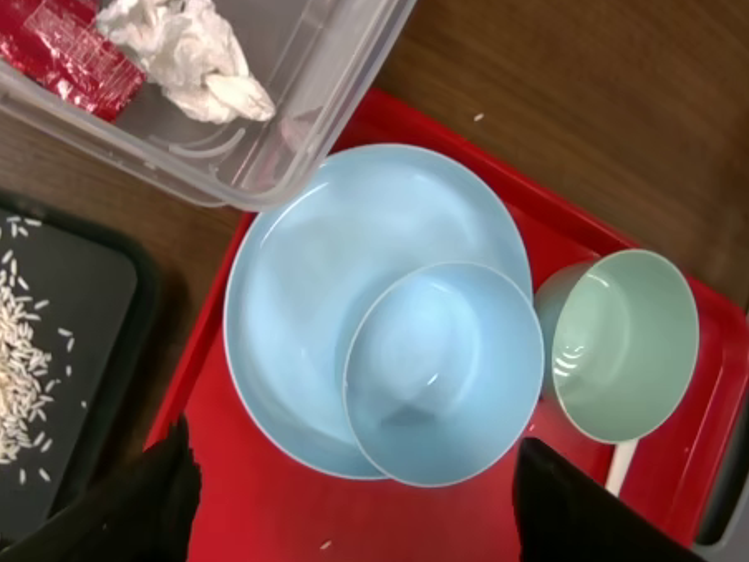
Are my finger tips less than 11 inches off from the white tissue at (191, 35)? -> yep
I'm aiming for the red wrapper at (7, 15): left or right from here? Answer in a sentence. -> The red wrapper at (7, 15) is positioned to the gripper's left.
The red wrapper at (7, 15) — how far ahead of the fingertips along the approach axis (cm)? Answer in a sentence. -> The remaining forward travel before the fingers are even with the red wrapper at (7, 15) is 17 centimeters.
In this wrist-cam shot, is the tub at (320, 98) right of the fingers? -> nope
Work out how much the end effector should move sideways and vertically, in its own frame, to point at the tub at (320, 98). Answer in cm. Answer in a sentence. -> To line the gripper up with the tub at (320, 98) in its own frame, it should move 1 centimeter left and 4 centimeters up.
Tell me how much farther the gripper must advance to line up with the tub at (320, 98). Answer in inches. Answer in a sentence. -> Ignoring sideways offset, the tub at (320, 98) is ahead of the fingertips along the approach axis by 6 inches.
